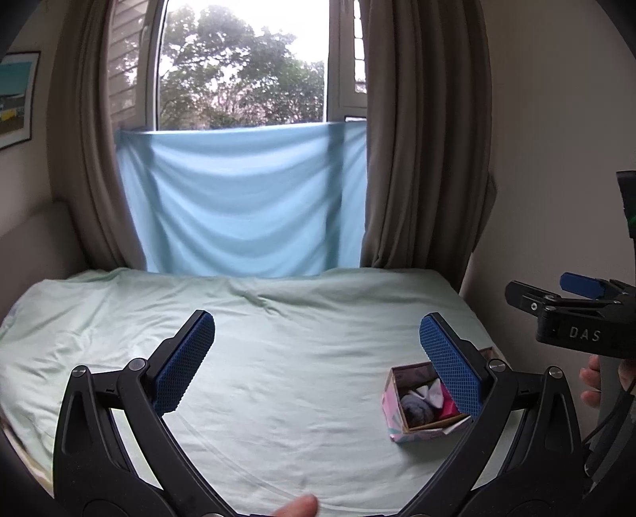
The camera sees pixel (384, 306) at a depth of 831 mm.
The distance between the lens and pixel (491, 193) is 827 mm.
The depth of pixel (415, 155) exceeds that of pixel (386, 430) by 366 mm.
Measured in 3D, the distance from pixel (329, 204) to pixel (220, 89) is 752 mm.
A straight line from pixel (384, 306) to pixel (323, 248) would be 480 mm long.
